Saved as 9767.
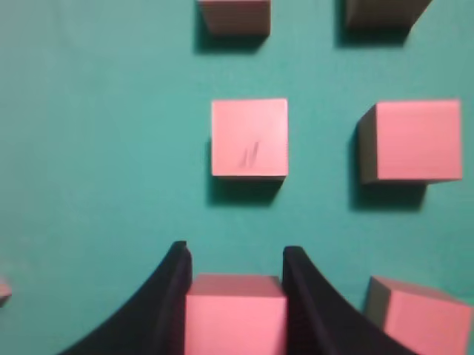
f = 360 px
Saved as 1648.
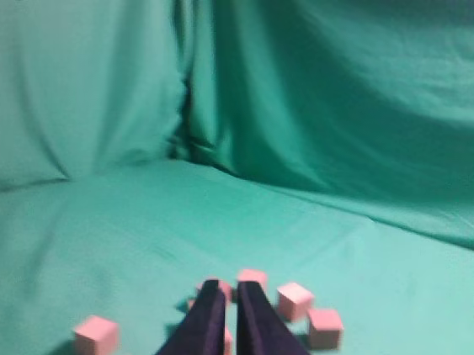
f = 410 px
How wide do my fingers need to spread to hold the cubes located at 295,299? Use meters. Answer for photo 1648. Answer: 0.039
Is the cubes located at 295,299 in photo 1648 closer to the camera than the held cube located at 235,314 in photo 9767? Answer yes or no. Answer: No.
